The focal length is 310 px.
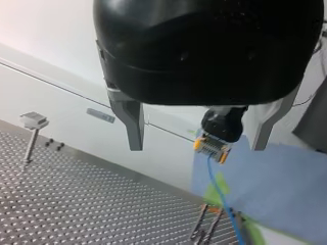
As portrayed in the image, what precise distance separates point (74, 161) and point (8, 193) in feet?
0.736

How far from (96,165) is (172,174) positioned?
583 millimetres

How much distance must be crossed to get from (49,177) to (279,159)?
0.918 meters

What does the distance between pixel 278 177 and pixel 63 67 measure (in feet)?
3.559

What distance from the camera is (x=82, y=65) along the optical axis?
1.510 m

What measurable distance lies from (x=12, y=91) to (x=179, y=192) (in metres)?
0.842

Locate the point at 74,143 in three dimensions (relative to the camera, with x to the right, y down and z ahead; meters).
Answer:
(-0.372, 0.089, 1.317)

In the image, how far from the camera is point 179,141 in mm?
1298

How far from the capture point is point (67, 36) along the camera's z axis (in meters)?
1.479

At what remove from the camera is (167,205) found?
2.453 feet

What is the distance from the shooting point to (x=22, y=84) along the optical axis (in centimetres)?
126.9

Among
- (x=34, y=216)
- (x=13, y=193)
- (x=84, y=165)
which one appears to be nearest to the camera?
(x=34, y=216)

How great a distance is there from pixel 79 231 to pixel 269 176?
2.737ft

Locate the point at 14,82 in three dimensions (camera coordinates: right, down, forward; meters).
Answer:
(-0.593, -0.160, 1.268)

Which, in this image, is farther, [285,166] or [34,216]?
[285,166]

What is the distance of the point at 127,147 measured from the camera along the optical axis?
1312mm

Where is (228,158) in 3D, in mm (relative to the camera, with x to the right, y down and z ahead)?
(257, 144, 1218)

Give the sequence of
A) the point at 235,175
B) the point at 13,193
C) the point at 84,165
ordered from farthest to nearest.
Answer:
the point at 235,175 > the point at 84,165 > the point at 13,193

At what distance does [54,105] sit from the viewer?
1.284 meters

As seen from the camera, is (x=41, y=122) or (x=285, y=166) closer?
(x=41, y=122)

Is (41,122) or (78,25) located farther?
(78,25)

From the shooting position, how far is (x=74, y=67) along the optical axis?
151.3cm

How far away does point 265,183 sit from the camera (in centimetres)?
114.1
